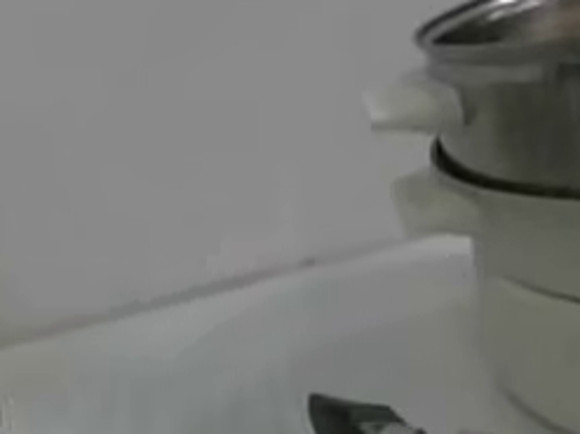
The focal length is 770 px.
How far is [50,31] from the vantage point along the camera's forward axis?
67.7cm

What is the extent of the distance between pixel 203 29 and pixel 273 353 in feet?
0.96

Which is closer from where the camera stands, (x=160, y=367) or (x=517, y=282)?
(x=517, y=282)

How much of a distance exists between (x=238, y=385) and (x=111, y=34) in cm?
33.5

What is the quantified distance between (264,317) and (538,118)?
350 millimetres

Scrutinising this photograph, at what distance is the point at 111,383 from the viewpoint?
0.61m

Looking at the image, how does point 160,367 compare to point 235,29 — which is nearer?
point 160,367

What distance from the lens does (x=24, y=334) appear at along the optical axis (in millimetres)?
751

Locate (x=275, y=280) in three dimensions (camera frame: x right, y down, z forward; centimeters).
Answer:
(-1.6, 6.0, 74.5)

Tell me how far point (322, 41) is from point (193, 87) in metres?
0.12

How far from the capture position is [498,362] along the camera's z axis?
19.19 inches

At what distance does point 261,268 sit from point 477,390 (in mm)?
294

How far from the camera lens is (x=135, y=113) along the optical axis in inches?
27.87

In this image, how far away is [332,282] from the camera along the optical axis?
0.71 metres

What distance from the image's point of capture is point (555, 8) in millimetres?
548

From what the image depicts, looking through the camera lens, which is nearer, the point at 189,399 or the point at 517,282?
the point at 517,282

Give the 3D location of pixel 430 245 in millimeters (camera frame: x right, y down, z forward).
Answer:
(122, 26, 745)

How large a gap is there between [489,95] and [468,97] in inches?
0.71

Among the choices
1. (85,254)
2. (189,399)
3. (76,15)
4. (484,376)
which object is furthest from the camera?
(85,254)

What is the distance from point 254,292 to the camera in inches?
28.78

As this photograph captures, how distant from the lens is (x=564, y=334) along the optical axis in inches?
16.61

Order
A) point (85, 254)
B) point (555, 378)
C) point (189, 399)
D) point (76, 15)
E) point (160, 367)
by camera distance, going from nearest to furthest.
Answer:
1. point (555, 378)
2. point (189, 399)
3. point (160, 367)
4. point (76, 15)
5. point (85, 254)

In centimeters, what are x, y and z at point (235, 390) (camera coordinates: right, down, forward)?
(-4.1, 12.7, 56.8)
